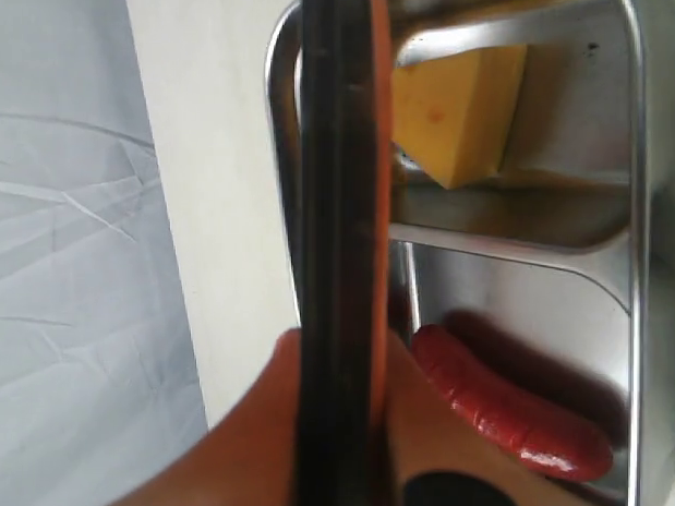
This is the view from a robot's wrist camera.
In camera coordinates, pixel column 118, row 36 has a depth of 51.1 cm.
Pixel column 450, row 111 is at a depth of 19.4 cm.
The camera is separated from pixel column 211, row 176 by 42.5 cm.
The straight-line distance between pixel column 453, row 72 and pixel column 616, row 349 is 11.9 cm.
